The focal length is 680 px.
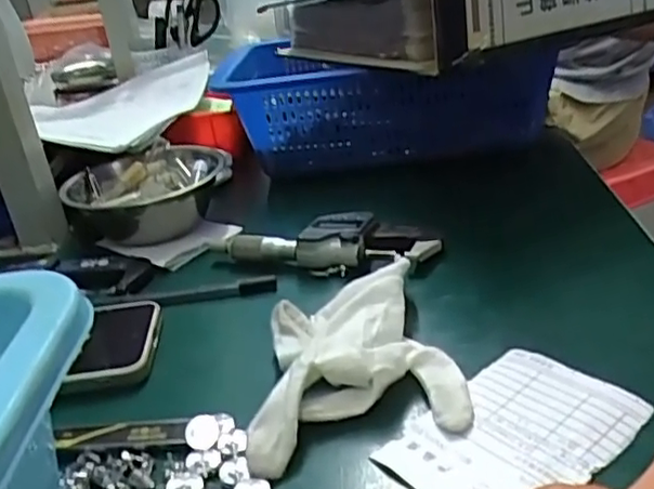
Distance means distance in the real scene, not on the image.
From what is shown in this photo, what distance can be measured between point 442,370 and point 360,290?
0.06m

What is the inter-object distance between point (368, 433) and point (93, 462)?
0.13m

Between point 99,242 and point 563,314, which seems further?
point 99,242

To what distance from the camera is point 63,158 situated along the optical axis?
598 millimetres

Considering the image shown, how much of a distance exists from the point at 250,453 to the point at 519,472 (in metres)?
0.11

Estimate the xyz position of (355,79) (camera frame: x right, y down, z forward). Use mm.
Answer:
(24, -138, 573)

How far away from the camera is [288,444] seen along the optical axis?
0.30 metres

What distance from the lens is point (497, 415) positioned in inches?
12.28

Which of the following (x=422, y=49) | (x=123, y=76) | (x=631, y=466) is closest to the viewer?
(x=631, y=466)

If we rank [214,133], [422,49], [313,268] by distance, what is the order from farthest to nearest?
1. [214,133]
2. [422,49]
3. [313,268]

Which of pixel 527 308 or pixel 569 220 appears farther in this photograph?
pixel 569 220

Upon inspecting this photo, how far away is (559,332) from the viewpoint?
378 millimetres

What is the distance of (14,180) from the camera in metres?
0.55

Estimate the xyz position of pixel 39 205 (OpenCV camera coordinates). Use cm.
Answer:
(-23.6, -3.2, 56.0)

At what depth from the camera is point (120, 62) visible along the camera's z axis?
813mm

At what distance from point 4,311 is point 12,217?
1.063 feet

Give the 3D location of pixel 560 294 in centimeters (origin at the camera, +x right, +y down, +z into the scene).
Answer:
(14.1, 3.1, 41.4)

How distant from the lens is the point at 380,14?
1.852ft

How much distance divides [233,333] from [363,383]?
11.5 cm

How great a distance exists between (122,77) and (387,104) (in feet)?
1.26

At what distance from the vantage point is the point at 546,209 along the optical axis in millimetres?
526

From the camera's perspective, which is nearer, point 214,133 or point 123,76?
point 214,133

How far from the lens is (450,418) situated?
308 mm
